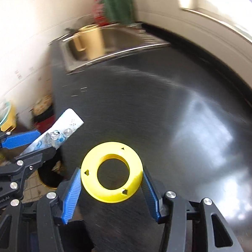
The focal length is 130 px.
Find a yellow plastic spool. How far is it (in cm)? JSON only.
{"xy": [110, 196], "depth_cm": 10.8}
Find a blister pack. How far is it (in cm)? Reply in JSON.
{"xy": [66, 124], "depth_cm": 17.5}
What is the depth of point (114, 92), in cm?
28.5
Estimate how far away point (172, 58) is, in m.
0.326
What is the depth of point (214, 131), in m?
0.201
